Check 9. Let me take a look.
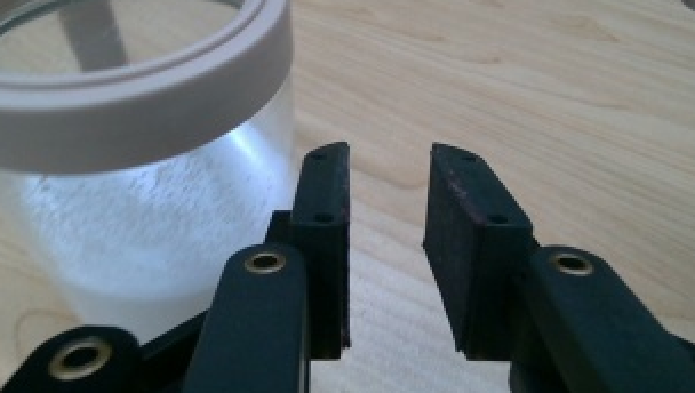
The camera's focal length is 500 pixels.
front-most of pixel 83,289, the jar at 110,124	jar at 110,124
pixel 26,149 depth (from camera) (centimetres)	8.5
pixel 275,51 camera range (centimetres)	10.2
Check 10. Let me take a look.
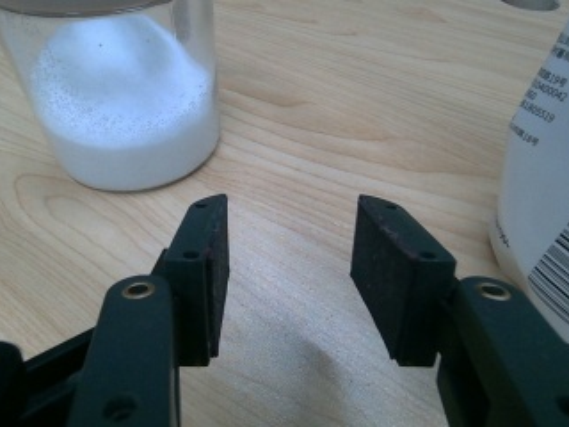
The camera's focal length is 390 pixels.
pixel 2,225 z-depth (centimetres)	14.7
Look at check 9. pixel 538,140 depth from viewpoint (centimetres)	21.6
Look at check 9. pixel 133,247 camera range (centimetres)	11.0
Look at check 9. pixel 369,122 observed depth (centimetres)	21.9
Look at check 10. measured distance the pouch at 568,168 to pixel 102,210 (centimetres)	16.0
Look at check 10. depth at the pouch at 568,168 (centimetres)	11.0
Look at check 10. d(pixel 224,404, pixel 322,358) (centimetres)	3.3
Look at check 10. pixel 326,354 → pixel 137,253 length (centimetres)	7.7
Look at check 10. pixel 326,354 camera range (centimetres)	12.4
